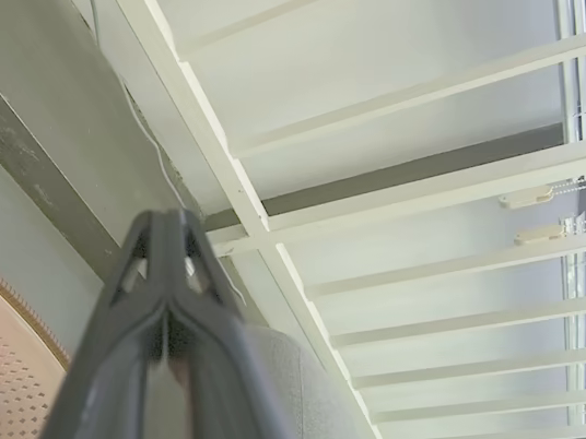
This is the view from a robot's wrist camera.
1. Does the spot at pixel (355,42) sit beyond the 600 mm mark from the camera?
Yes.
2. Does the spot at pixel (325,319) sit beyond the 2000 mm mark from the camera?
No.
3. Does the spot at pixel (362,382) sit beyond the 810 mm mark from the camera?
Yes.
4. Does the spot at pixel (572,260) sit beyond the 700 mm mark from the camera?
Yes.
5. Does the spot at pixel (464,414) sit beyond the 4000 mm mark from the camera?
No.
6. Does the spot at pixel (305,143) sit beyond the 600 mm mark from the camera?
Yes.
